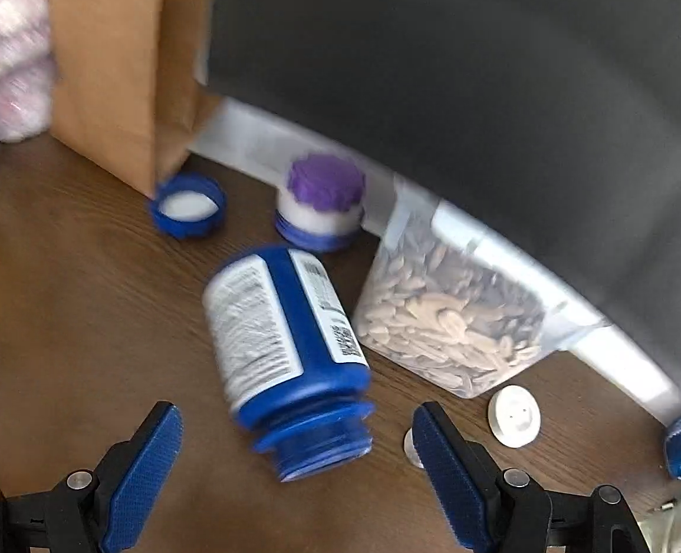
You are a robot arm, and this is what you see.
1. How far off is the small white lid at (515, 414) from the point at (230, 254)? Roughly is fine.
Approximately 21 cm
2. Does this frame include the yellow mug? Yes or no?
No
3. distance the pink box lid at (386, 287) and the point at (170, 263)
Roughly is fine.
There isn't a pink box lid in this view.
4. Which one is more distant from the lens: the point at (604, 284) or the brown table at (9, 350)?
The brown table at (9, 350)
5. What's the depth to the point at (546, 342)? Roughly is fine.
Approximately 15 cm
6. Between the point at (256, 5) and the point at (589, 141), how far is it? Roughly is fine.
Approximately 10 cm
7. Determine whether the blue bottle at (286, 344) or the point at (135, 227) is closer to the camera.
The blue bottle at (286, 344)
